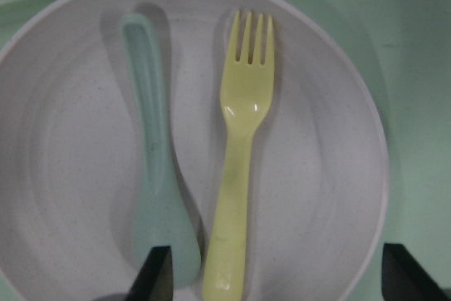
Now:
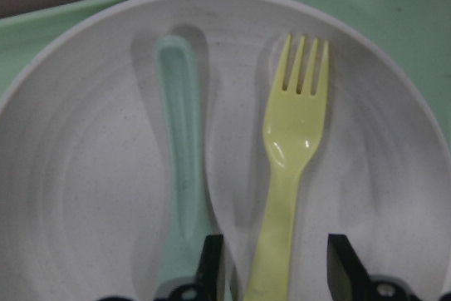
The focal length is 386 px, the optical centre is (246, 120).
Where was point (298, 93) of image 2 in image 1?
[249, 63]
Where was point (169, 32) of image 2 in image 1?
[132, 11]
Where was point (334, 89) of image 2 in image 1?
[281, 59]
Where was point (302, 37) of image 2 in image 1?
[249, 13]
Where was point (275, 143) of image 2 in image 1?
[228, 108]
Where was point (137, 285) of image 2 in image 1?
[116, 237]
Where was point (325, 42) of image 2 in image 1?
[269, 17]
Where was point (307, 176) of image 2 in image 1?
[262, 137]
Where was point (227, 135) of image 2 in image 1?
[190, 103]
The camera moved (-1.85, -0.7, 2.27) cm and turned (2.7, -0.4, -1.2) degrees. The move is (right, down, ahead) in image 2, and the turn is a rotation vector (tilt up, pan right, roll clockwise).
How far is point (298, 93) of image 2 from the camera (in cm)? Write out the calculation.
Same point in image 1: (249, 63)
Lens distortion: small
Without the rotation = (249, 63) rotated by (-2.7, 0.4, 1.2) degrees = (253, 82)
Parallax in x = 253 - 298 = -45 px
Pixels from centre = 253 - 246 = 7 px
Depth = (focal length * move right - pixels from centre * move ahead) / parallax = (386 * (-1.85) - 7 * 2.27) / (-45) = (-714.1 - 15.89) / (-45) = -729.99 / (-45) = 16.2 cm
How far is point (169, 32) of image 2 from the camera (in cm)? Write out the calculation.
Same point in image 1: (132, 11)
Lens distortion: small
Without the rotation = (132, 11) rotated by (-2.7, 0.4, 1.2) degrees = (138, 28)
Parallax in x = 138 - 169 = -31 px
Pixels from centre = 138 - 246 = -108 px
Depth = (focal length * move right - pixels from centre * move ahead) / parallax = (386 * (-1.85) - (-108) * 2.27) / (-31) = (-714.1 - (-245.16)) / (-31) = -468.94 / (-31) = 15.1 cm
